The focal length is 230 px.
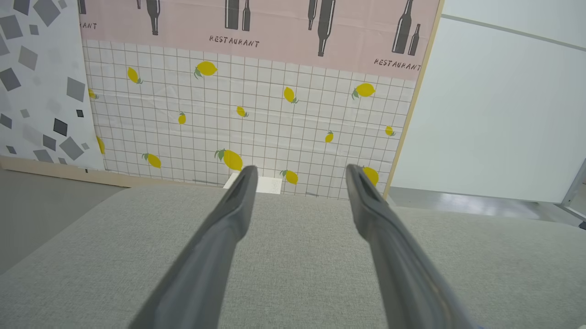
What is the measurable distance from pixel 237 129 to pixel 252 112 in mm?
96

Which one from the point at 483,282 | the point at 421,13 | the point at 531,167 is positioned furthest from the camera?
the point at 531,167

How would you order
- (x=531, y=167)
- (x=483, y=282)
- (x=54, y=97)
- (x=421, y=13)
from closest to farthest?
(x=483, y=282)
(x=421, y=13)
(x=54, y=97)
(x=531, y=167)

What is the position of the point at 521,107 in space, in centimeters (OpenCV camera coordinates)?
(110.5, -23.5, 102.3)

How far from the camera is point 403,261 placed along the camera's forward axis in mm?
63

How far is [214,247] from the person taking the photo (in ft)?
0.23

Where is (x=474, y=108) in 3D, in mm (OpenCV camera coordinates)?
(862, -224, 1028)

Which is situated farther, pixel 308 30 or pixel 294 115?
pixel 294 115

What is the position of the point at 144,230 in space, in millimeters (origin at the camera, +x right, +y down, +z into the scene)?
(-216, 110, 324)

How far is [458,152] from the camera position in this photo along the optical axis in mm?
1109

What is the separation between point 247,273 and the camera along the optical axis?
0.874 feet

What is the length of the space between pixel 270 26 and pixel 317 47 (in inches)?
6.97

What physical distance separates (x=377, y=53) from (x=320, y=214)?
26.20 inches

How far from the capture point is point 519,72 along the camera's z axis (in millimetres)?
967

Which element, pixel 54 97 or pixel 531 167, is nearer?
pixel 54 97

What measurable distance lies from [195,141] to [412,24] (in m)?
0.93

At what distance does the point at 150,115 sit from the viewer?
2.917 feet

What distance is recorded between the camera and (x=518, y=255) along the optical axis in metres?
0.34

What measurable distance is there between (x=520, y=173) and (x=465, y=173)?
32.1 cm

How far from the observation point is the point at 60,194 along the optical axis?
948mm

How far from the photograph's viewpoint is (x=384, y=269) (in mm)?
67

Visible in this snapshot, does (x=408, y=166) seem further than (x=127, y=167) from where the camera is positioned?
Yes

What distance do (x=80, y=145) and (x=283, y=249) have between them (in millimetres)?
1138
